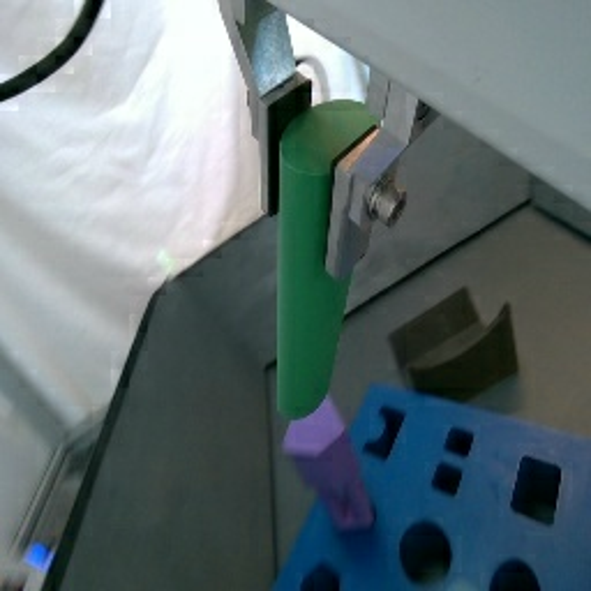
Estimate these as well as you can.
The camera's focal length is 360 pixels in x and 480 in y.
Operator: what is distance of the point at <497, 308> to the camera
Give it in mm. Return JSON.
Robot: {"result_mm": 497}
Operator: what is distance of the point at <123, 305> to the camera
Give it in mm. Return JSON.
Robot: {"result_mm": 816}
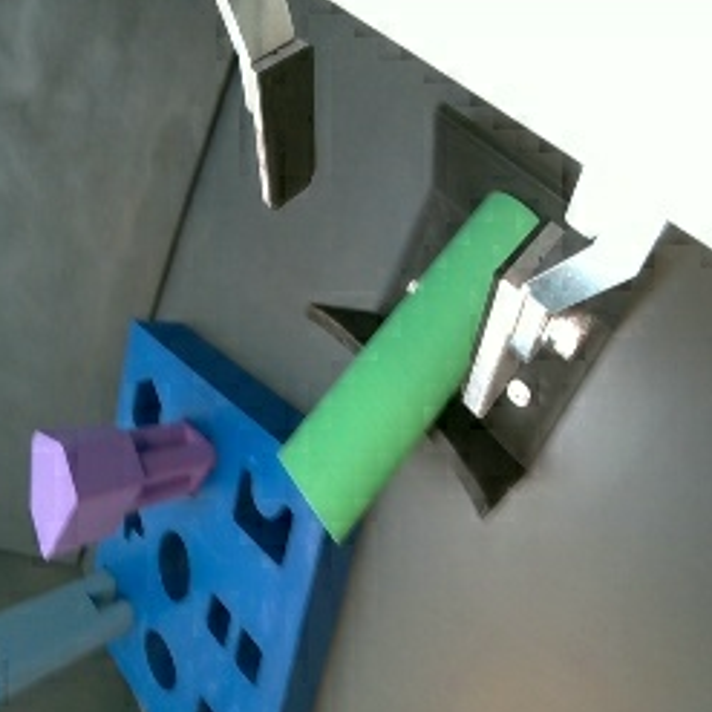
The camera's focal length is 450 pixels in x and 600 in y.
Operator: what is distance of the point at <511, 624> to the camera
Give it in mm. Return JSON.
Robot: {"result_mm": 260}
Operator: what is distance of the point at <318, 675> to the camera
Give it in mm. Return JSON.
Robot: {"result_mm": 328}
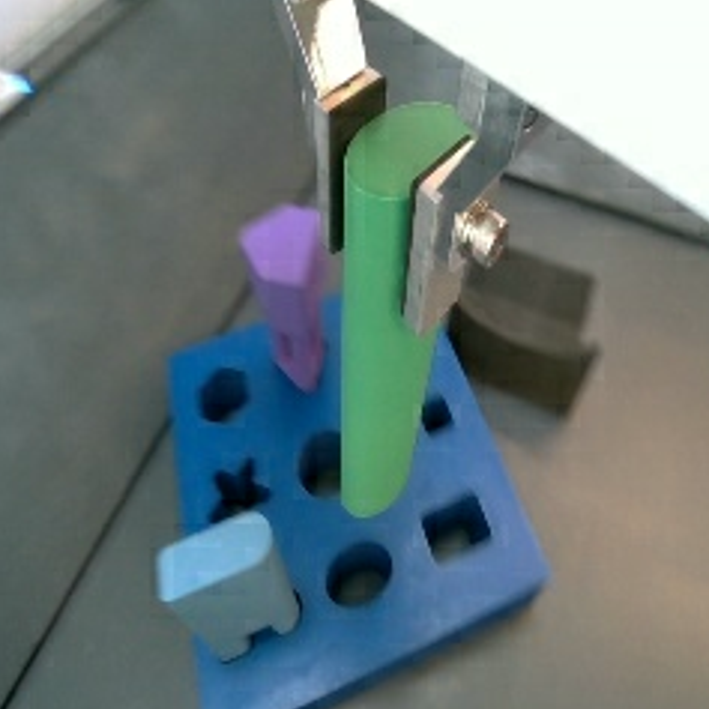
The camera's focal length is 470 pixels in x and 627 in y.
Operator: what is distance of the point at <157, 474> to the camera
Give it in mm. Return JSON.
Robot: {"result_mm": 404}
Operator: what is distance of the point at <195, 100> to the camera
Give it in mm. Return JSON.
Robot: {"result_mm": 474}
